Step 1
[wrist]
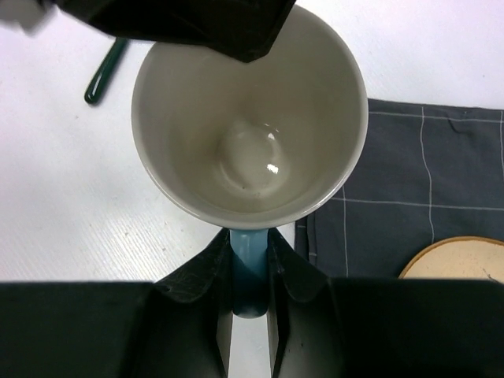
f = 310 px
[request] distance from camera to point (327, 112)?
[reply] Seen from the camera, point (327, 112) lies at a depth of 12.7 cm.
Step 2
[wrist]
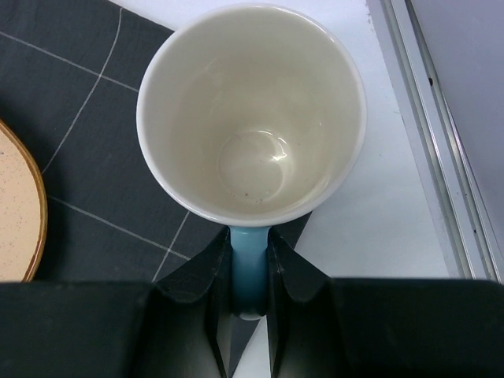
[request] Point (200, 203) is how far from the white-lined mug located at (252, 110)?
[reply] Between the white-lined mug located at (252, 110) and point (200, 203), the distance is 6.6 cm.
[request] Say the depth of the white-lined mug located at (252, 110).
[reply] The range from the camera to the white-lined mug located at (252, 110) is 15.7 cm.
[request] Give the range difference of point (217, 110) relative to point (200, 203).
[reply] The depth gap between point (200, 203) and the farther point (217, 110) is 3.6 cm.
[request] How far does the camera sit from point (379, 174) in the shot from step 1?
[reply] The range from the camera to point (379, 174) in the shot from step 1 is 31.3 cm.
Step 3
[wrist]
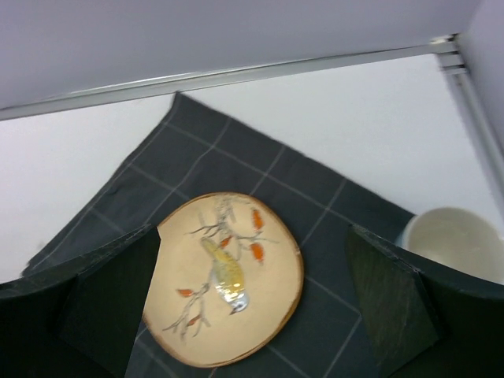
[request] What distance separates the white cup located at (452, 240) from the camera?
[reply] The z-distance from the camera to the white cup located at (452, 240) is 29.4 cm.
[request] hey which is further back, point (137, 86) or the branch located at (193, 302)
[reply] Of point (137, 86) and the branch located at (193, 302), the one farther from the camera is point (137, 86).
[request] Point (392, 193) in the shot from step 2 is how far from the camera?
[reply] Point (392, 193) in the shot from step 2 appears at a camera distance of 21.2 cm.
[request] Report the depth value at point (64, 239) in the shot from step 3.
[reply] The picture puts point (64, 239) in the shot from step 3 at a depth of 44.7 cm.
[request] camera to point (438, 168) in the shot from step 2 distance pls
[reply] From where the picture was taken, point (438, 168) in the shot from step 2 is about 22.5 cm away.
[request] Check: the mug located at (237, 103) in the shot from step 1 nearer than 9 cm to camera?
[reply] no
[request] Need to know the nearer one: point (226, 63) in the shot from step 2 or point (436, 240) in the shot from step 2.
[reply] Between point (226, 63) in the shot from step 2 and point (436, 240) in the shot from step 2, the one closer to the camera is point (226, 63) in the shot from step 2.
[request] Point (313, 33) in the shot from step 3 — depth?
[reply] The camera sees point (313, 33) in the shot from step 3 at a depth of 49.3 cm.
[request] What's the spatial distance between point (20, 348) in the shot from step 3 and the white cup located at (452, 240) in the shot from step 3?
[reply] The direct distance between point (20, 348) in the shot from step 3 and the white cup located at (452, 240) in the shot from step 3 works out to 33.5 cm.
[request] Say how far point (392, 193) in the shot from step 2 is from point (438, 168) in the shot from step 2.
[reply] Straight-line distance, point (392, 193) in the shot from step 2 to point (438, 168) in the shot from step 2: 4.6 cm.
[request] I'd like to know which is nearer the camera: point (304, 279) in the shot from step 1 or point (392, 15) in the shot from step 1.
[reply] Between point (304, 279) in the shot from step 1 and point (392, 15) in the shot from step 1, the one closer to the camera is point (304, 279) in the shot from step 1.
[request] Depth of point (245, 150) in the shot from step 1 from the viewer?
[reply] The range from the camera to point (245, 150) in the shot from step 1 is 16.5 cm.
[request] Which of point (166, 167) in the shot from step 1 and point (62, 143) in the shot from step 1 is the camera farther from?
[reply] Of point (166, 167) in the shot from step 1 and point (62, 143) in the shot from step 1, the one with the larger depth is point (62, 143) in the shot from step 1.
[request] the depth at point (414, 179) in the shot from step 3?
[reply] Point (414, 179) in the shot from step 3 lies at roughly 39.4 cm from the camera.
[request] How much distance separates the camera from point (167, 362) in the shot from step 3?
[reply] From the lens, point (167, 362) in the shot from step 3 is about 34.8 cm away.
